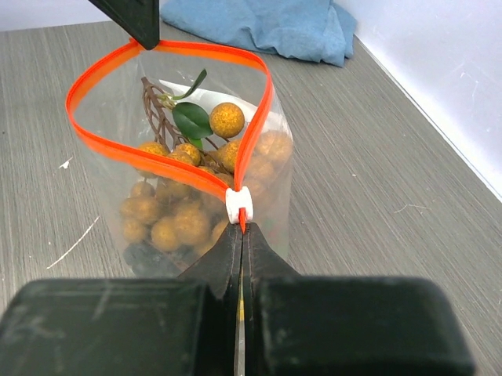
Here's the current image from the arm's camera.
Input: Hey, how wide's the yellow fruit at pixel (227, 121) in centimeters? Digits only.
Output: 2.7
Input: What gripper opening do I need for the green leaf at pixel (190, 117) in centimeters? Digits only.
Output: 2.9
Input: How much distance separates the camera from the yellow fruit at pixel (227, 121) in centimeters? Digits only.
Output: 23.3
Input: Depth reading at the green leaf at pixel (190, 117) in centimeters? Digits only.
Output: 25.0
